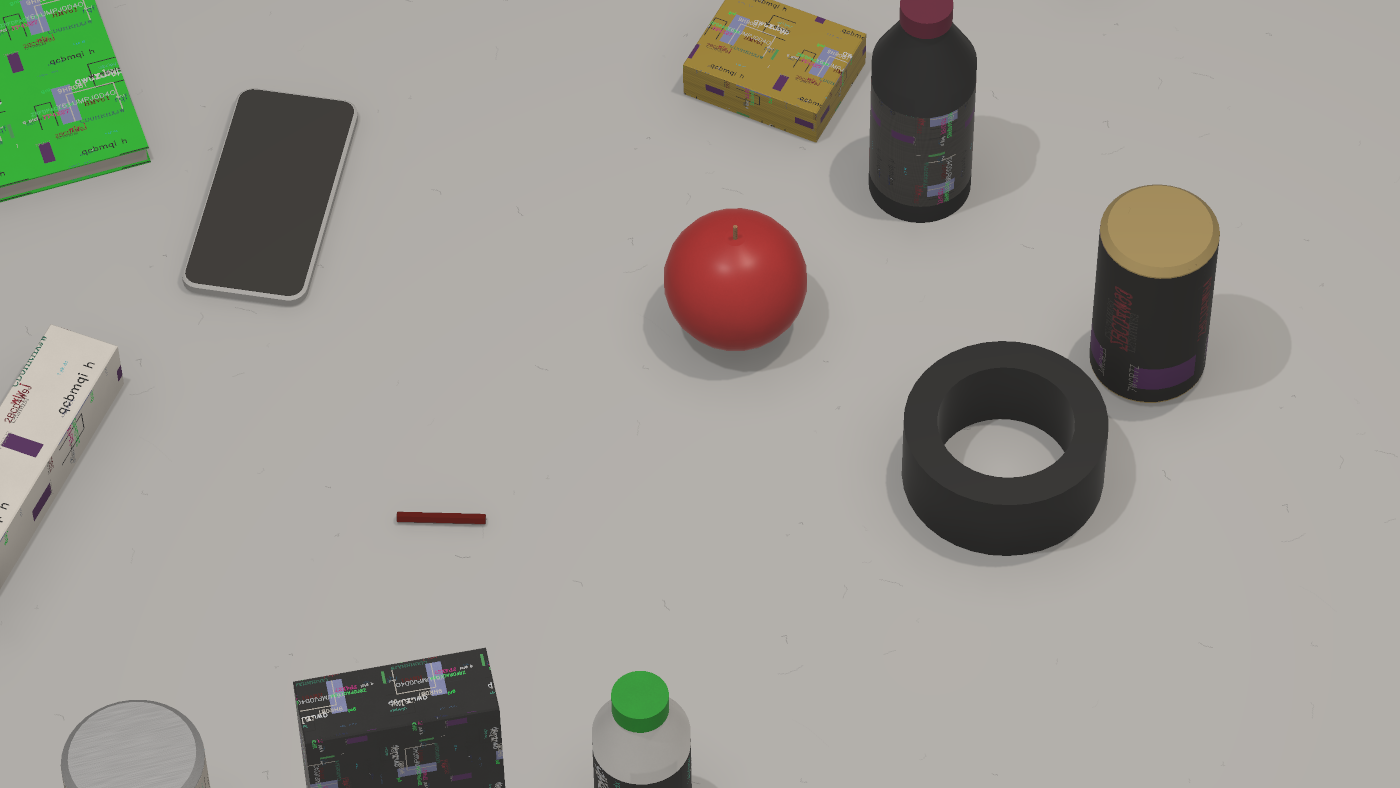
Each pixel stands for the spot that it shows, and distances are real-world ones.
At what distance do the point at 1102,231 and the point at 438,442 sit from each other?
0.393 metres

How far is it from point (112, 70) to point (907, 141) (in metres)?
0.483

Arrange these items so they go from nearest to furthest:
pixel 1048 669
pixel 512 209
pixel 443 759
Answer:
1. pixel 443 759
2. pixel 1048 669
3. pixel 512 209

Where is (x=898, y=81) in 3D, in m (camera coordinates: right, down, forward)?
(0.112, -0.176, 2.902)

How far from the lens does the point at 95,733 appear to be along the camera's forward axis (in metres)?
2.649

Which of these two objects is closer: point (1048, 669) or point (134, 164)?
point (1048, 669)

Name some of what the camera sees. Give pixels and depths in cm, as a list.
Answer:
- box (775, 65): 302.6 cm
- can (1153, 293): 282.5 cm

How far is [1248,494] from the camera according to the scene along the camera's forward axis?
2870mm

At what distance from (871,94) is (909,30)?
67mm

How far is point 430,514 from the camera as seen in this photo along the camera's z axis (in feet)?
9.382

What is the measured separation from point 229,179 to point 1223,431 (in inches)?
23.54

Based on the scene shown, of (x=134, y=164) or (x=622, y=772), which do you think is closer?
(x=622, y=772)

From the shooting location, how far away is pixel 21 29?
306.8 centimetres

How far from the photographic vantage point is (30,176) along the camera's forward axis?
9.839 feet

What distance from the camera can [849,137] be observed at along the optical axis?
302.9 cm

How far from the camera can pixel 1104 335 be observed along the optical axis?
2879 mm

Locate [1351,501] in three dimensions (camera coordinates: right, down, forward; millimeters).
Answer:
(363, 60, 2866)

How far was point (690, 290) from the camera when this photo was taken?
288.7cm
